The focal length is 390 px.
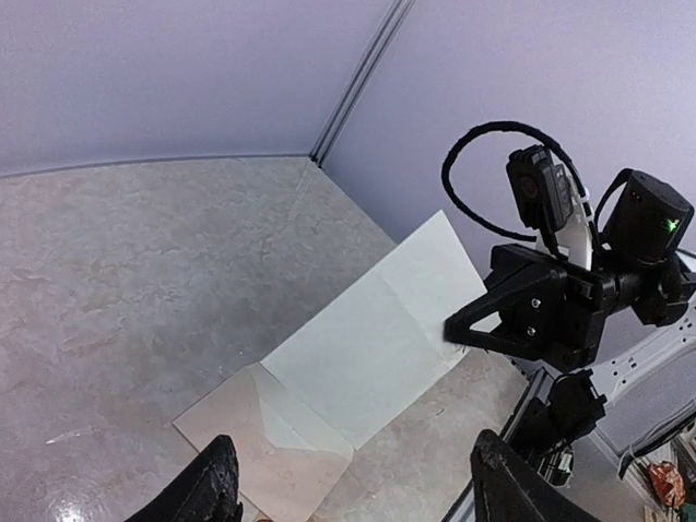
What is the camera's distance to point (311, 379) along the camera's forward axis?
20.7 cm

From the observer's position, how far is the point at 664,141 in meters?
0.490

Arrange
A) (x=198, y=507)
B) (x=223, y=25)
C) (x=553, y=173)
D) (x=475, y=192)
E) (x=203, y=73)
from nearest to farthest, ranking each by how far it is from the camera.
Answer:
(x=198, y=507), (x=553, y=173), (x=223, y=25), (x=203, y=73), (x=475, y=192)

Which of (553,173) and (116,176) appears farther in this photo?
(116,176)

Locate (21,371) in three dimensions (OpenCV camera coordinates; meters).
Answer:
(-0.320, 0.108, 0.272)

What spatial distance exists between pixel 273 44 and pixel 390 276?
0.614m

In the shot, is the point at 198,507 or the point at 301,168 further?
the point at 301,168

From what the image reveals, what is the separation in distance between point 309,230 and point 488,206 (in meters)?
0.356

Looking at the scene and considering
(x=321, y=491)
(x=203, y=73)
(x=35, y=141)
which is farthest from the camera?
(x=203, y=73)

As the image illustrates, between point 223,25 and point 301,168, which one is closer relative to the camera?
point 223,25

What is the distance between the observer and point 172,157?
66.5 centimetres

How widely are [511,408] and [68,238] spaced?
2.355 feet

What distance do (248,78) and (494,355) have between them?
2.273ft

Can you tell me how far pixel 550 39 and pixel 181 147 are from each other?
0.732 metres

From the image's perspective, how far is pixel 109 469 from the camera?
0.863ft

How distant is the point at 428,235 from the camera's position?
20.6 cm

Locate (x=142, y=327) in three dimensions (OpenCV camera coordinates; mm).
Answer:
(-230, 74, 388)

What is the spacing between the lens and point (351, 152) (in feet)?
3.032

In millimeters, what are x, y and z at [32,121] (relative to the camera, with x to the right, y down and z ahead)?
(-470, -207, 413)

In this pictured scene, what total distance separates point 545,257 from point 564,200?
0.050 metres

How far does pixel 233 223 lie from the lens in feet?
1.958

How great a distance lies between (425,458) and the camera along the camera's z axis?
437mm

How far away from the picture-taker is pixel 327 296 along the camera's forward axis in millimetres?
577
